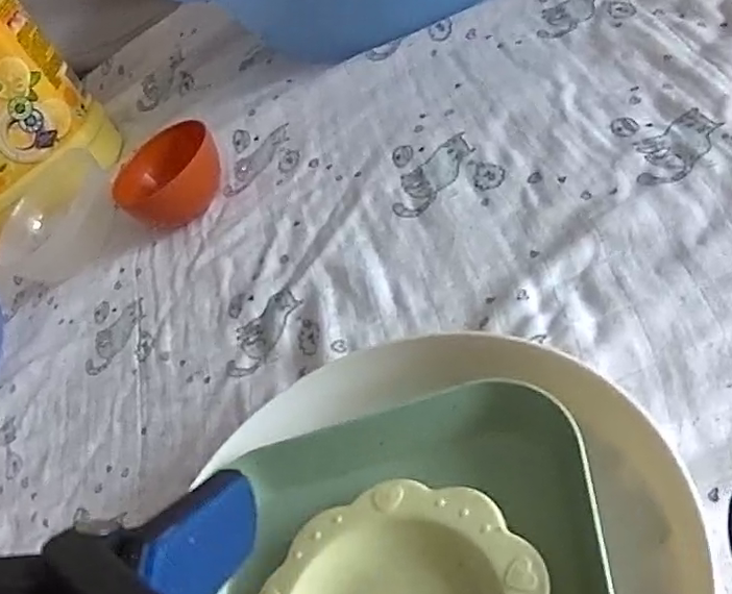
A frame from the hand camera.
Pixel (619,475) vs pixel (288,434), which is nearer the lens? -> Pixel (619,475)
Pixel (696,404) vs pixel (228,520), which is nearer the lens? -> Pixel (228,520)
Pixel (162,158) vs pixel (293,238), which is nearer the lens? -> Pixel (293,238)
Any idea how far pixel (228,520) is from pixel (696,404)? Answer in centimetres. Roughly is fine. -> 15 cm
Find the depth of pixel (112,452). Answer in centimetres. Roughly is fine. -> 34 cm
So how far is pixel (288,434) from pixel (293,238)? Answer in centimetres. Roughly is fine. -> 13 cm
